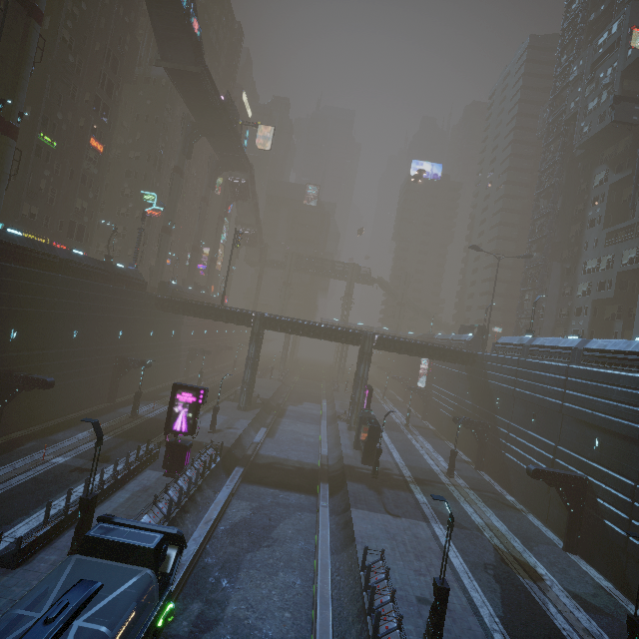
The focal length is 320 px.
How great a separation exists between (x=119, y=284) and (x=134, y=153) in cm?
2886

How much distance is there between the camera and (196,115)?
45406 millimetres

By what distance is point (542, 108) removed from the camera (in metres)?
56.5

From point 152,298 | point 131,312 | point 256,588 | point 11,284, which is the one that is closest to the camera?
point 256,588

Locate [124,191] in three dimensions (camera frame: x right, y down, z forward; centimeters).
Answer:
(-3009, -1978, 4925)

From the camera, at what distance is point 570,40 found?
50.4 meters

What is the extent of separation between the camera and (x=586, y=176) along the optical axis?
45094mm

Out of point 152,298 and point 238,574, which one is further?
point 152,298

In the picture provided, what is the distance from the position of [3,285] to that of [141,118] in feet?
136

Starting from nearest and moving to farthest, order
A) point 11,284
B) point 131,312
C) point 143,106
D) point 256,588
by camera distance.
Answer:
point 256,588
point 11,284
point 131,312
point 143,106

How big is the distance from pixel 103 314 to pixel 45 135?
1888 cm

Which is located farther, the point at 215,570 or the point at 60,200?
the point at 60,200

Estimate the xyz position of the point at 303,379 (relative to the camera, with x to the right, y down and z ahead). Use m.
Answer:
(-3.91, 14.32, 75.75)

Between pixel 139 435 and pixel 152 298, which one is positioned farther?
pixel 152 298

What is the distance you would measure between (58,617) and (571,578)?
24132 millimetres

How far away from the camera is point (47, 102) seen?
31422 mm

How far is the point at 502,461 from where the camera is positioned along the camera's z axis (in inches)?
1177

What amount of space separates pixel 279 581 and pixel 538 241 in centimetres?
5608

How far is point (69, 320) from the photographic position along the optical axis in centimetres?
2636

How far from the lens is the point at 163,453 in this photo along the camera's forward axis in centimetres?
2412

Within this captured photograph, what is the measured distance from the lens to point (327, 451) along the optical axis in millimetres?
33156

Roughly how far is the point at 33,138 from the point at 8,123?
950 cm

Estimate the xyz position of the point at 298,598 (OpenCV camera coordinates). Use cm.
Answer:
(-99, 1287, 1473)
